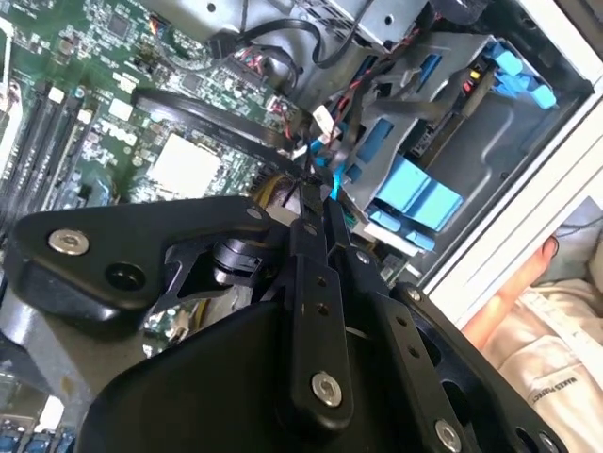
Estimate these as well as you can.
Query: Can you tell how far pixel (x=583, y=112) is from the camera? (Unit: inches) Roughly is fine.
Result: About 8 in
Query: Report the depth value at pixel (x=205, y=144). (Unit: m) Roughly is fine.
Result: About 0.31 m
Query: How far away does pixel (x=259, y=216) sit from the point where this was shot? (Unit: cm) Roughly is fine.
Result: About 11 cm
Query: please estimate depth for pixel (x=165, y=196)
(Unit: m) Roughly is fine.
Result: About 0.32 m
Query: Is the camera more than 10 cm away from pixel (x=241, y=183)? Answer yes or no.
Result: Yes
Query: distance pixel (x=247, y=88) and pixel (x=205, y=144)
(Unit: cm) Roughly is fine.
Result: About 6 cm
